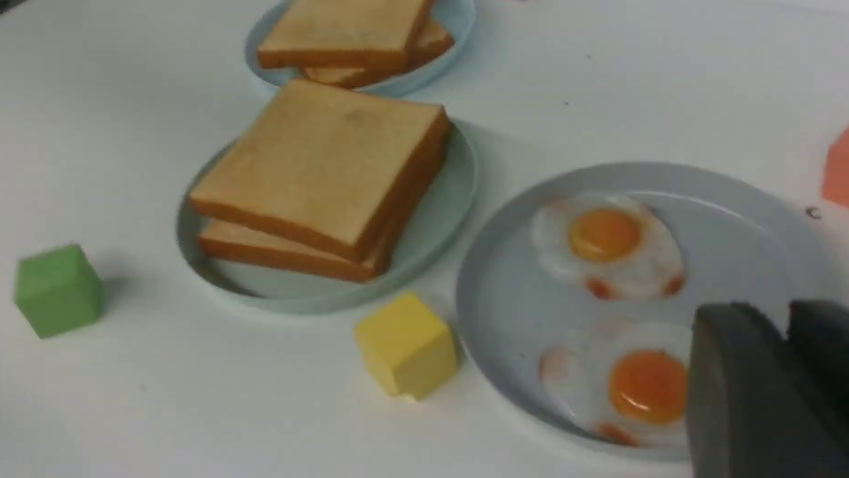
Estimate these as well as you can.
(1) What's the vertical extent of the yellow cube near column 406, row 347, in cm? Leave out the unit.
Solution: 3.7
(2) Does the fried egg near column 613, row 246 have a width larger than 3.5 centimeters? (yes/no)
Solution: yes
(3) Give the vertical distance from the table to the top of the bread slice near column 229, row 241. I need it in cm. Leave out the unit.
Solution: 2.0
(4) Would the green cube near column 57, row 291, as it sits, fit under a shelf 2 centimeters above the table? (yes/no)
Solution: no
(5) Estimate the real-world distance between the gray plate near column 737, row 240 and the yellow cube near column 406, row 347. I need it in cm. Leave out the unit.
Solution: 19.2
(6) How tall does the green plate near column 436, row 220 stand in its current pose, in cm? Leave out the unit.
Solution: 1.6
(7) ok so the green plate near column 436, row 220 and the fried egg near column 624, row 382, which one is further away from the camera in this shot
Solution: green plate
